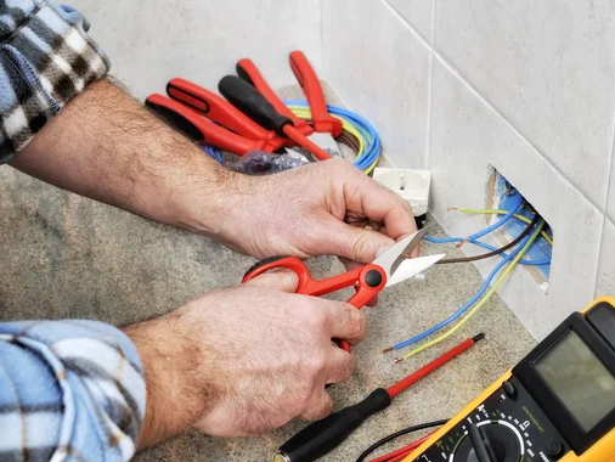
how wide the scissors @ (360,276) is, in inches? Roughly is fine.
roughly 2 in
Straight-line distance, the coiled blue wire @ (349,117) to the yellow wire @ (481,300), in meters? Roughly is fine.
0.28 m
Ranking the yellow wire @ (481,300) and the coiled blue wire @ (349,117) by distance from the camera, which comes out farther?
That's the coiled blue wire.
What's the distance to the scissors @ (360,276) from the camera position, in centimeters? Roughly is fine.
Approximately 98 cm.
